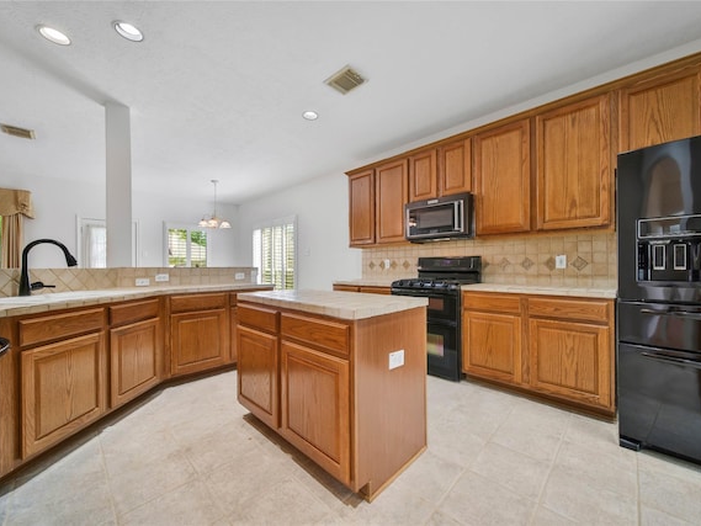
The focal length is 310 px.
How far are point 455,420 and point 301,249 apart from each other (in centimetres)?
413

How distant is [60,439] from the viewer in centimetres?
180

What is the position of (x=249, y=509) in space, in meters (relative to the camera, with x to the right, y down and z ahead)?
(-0.44, 1.08, 1.36)

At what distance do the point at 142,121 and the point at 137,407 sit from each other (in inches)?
110

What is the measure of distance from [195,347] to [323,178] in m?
3.34

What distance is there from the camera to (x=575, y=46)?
6.75 feet

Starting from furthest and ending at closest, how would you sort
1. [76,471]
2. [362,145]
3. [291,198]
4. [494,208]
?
[291,198], [362,145], [494,208], [76,471]

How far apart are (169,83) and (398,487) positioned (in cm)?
330

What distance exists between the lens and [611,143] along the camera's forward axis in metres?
2.15

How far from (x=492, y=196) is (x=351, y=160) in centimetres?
230

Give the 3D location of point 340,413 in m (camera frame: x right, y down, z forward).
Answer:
(-0.04, 0.67, 1.38)

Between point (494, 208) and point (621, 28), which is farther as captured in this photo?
point (494, 208)

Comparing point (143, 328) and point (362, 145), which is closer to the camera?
point (143, 328)

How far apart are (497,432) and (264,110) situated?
10.9ft

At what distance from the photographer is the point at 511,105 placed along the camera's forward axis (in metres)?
2.85

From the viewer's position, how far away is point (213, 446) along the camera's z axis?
1852 mm

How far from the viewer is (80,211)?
5.66m

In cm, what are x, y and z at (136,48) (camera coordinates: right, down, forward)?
(-148, -149, 219)

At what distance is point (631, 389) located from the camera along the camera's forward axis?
1.73m

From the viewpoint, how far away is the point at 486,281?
314 centimetres

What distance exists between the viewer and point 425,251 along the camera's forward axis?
3665mm

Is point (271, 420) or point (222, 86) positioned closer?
point (271, 420)

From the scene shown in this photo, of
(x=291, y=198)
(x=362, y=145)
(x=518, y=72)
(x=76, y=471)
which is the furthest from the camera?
(x=291, y=198)
